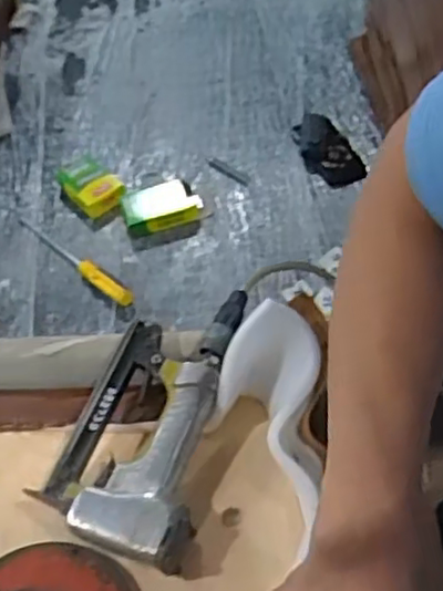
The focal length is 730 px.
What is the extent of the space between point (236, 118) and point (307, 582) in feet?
3.624

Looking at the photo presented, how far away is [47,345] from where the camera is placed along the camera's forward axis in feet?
2.284

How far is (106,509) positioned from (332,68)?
115.6cm

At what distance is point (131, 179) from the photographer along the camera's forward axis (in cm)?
134.9

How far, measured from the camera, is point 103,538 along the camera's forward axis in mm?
558

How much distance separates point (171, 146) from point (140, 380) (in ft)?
2.612

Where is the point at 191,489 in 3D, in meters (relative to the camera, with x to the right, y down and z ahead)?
(-0.026, 0.164, 0.609)

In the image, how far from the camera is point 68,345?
69.5cm

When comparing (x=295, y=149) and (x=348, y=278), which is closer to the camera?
(x=348, y=278)

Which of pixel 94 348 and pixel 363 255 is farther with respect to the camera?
pixel 94 348

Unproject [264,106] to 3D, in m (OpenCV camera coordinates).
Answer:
(0.083, -0.358, 1.428)

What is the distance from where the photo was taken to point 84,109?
4.796 ft

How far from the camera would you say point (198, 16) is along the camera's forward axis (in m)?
1.620

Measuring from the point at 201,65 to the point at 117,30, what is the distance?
236 millimetres

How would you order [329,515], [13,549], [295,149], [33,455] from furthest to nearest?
1. [295,149]
2. [33,455]
3. [13,549]
4. [329,515]

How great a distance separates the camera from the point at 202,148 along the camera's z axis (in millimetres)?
1390

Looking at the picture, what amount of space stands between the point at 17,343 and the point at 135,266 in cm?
53.9

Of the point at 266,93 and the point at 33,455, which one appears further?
the point at 266,93

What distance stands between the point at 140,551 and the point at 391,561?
0.213 metres

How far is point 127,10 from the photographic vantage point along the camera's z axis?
5.407 feet

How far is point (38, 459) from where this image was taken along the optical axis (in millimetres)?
646

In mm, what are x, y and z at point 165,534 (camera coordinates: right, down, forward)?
(-42, 180, 545)

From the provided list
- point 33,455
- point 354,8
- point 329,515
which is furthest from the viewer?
point 354,8
